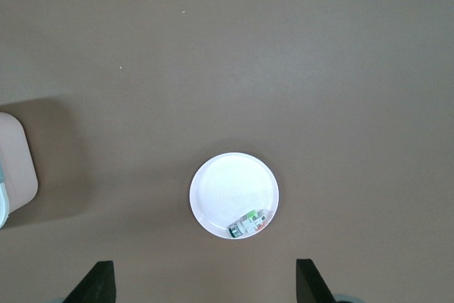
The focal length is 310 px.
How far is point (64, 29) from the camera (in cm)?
61.2
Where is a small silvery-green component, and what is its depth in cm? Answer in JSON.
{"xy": [251, 222], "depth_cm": 63.0}
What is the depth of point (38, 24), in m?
0.61
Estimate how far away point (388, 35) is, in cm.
60.4
